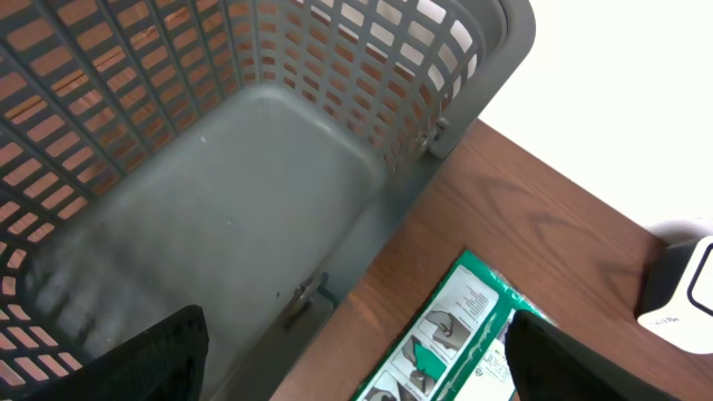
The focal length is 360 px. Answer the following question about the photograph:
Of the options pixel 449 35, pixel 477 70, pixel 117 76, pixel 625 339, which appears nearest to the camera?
pixel 477 70

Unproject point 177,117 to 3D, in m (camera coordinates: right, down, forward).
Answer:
(-0.202, -0.093, 0.400)

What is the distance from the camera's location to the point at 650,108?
16.10 inches

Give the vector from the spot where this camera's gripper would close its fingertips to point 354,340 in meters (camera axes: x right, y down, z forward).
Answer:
(-0.004, 0.121, 0.307)

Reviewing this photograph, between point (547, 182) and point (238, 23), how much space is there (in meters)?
0.465

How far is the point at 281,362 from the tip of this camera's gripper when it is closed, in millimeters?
72

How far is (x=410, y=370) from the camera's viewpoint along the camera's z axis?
0.385 meters

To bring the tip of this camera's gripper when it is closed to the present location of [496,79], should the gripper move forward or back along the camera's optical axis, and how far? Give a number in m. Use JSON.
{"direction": "forward", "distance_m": 0.112}

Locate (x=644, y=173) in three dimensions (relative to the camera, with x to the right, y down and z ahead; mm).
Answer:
(374, -37, 469)

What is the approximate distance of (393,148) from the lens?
16.42 inches

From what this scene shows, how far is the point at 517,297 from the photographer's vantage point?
1.449ft

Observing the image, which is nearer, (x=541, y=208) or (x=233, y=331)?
(x=233, y=331)

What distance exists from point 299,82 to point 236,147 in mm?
109

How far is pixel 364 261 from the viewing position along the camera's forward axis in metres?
0.168

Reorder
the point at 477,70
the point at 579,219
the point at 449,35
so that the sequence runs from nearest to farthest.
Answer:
the point at 477,70, the point at 449,35, the point at 579,219

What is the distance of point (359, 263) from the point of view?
6.60 inches

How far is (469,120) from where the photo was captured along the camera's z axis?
19.4 cm

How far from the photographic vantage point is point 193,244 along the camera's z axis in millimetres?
392

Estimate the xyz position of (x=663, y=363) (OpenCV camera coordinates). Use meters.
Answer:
(0.381, 0.204, 0.448)

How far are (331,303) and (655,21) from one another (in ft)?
1.381

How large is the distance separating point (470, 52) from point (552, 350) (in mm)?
234

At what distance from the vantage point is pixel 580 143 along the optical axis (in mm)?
492

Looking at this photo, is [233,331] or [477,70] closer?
[477,70]

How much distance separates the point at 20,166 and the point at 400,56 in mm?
328

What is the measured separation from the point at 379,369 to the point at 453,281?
134 millimetres

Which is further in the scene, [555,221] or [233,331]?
[555,221]

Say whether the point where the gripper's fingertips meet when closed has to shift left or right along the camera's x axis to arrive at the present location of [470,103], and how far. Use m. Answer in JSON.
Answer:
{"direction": "right", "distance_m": 0.062}
